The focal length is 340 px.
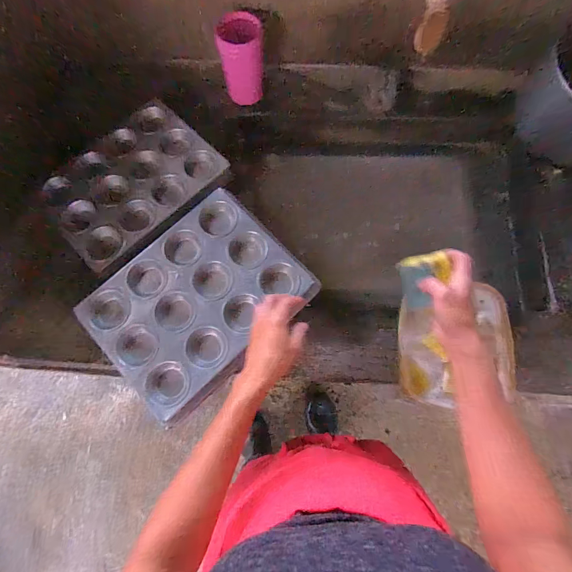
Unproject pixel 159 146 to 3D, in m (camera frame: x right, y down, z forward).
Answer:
(-0.262, -0.289, 0.705)

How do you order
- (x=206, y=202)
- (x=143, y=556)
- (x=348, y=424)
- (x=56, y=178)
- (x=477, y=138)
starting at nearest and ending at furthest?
(x=143, y=556) < (x=206, y=202) < (x=56, y=178) < (x=477, y=138) < (x=348, y=424)

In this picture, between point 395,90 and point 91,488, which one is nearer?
point 395,90

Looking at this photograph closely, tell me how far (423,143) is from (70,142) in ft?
2.50

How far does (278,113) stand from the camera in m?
0.79

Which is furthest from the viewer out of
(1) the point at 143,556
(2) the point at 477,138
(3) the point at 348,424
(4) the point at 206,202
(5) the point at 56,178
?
(3) the point at 348,424

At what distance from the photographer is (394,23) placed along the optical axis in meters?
0.67

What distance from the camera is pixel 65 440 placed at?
4.275 ft

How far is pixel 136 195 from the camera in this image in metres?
0.64

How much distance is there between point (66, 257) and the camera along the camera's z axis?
708 mm

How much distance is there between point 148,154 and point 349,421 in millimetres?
1072

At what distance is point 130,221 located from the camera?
629mm

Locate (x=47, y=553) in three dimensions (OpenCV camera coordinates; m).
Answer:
(-0.860, 0.965, 1.223)

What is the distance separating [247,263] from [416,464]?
3.376ft

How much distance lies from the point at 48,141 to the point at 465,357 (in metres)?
0.80

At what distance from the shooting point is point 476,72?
693mm

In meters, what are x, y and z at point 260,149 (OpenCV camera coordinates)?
(-0.061, -0.330, 0.818)

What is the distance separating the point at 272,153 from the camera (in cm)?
82.6

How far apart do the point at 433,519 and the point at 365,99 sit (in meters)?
0.79

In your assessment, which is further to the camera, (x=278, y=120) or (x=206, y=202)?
(x=278, y=120)

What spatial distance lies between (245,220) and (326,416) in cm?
91.3

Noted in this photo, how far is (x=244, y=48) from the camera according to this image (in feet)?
2.17

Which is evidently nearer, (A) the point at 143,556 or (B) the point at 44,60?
(A) the point at 143,556
